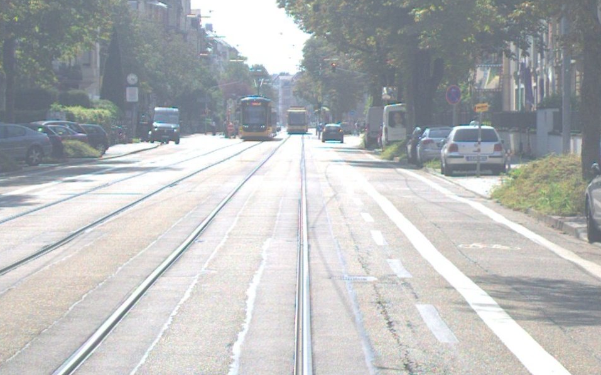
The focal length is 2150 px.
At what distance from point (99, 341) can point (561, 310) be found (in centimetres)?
485

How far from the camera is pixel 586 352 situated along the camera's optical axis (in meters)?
15.0

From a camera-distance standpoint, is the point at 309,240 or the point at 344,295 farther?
the point at 309,240

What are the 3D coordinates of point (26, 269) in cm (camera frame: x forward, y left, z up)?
(2231, 283, -85)

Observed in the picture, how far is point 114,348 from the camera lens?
14950mm

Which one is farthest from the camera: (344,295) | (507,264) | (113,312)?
(507,264)

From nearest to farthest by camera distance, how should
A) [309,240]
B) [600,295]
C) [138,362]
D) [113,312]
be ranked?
1. [138,362]
2. [113,312]
3. [600,295]
4. [309,240]

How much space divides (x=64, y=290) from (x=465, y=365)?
6.22m

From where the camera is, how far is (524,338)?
51.7 feet

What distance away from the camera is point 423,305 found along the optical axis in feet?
59.4

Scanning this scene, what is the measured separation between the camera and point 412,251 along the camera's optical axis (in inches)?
1021

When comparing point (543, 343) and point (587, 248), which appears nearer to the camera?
point (543, 343)

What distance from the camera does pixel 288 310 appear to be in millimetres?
17471

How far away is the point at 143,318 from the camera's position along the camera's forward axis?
1685cm

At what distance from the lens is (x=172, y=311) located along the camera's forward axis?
1737 centimetres

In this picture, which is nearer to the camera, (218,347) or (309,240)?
(218,347)

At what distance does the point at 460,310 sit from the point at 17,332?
415 centimetres

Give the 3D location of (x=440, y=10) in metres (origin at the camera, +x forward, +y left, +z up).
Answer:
(71.48, -4.67, 5.84)

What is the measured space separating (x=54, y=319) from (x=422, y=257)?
9027 mm

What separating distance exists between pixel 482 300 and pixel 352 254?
6147mm

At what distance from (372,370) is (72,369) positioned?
1.86 m

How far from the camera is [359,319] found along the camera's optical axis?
55.0 ft

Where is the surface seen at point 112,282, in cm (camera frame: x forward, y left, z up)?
(1998, 173, -87)
